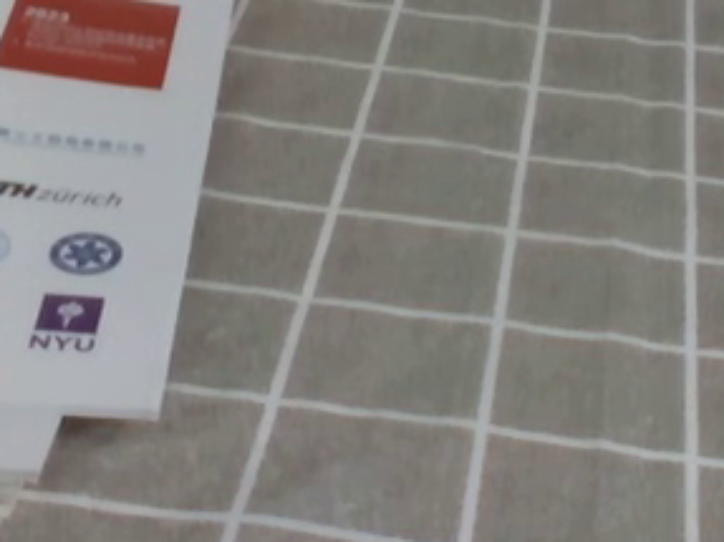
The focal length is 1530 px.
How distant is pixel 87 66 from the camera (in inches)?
17.45

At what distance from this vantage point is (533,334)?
38.3 centimetres

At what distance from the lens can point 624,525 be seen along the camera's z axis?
0.33m

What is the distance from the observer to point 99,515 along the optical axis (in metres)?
0.33

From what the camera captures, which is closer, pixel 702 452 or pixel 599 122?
pixel 702 452

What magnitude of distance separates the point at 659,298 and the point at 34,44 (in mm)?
192

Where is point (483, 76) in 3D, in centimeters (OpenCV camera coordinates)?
(3.8, -6.1, 48.1)

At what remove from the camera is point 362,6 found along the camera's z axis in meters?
0.51

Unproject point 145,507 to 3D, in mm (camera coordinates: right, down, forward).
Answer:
(-46, 51, 329)

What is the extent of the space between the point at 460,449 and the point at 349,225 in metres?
0.09

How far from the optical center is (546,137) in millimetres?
457

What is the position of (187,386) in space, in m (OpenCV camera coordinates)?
(-0.041, 0.027, 0.361)

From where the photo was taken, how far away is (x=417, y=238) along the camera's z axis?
0.41 metres

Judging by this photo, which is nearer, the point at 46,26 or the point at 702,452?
the point at 702,452

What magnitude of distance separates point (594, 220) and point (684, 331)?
5.0 cm

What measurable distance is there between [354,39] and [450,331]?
14.4cm

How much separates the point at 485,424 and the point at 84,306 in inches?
3.85

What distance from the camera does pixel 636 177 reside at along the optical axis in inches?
17.45

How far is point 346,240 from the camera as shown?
16.13 inches

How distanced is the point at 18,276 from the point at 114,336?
0.03 meters

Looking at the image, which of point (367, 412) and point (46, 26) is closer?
point (367, 412)
